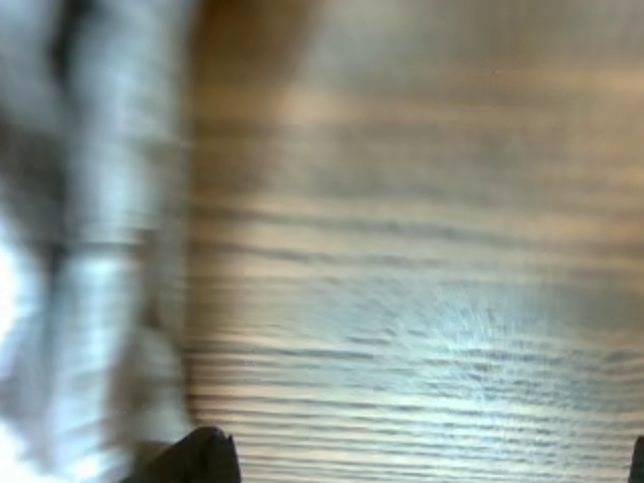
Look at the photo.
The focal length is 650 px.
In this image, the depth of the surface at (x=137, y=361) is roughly 19 cm.
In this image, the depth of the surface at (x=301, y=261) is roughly 17 cm.
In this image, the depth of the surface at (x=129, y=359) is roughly 19 cm.
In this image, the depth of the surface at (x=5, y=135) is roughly 17 cm.
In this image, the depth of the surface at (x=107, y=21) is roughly 15 cm.
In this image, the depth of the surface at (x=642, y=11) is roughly 13 cm.
